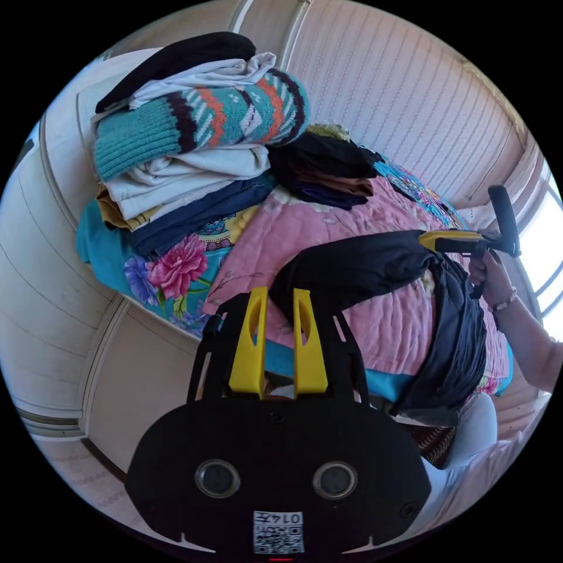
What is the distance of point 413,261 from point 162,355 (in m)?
0.962

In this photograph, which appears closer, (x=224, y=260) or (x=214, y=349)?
(x=214, y=349)

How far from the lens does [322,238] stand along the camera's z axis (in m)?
0.266

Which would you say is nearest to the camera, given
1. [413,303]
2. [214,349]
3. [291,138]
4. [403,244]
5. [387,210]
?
[214,349]

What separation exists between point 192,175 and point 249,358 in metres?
0.254

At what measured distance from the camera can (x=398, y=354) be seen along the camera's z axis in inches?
8.50

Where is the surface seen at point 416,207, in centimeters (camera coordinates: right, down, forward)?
(58.0, -34.5, 52.5)

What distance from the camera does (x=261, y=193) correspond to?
0.308 m

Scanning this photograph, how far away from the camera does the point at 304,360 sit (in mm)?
70

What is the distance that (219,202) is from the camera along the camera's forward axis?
0.826ft

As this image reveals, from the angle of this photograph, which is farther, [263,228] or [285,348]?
[263,228]

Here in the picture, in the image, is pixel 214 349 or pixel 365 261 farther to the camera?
pixel 365 261

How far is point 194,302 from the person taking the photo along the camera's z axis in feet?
0.702

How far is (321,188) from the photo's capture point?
1.138 ft

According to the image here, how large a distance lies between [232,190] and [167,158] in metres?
0.147

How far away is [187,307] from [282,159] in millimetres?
339

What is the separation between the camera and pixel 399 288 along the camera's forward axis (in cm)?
26.5

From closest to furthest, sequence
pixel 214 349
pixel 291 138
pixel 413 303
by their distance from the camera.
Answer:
pixel 214 349 < pixel 291 138 < pixel 413 303

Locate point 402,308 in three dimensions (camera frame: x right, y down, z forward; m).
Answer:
(0.212, 0.038, 0.247)

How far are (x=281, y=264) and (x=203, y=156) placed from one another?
18.4 centimetres

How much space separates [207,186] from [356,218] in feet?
1.048

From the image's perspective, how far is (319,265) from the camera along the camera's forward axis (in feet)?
0.760

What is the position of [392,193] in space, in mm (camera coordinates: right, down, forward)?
(440, -375, 512)
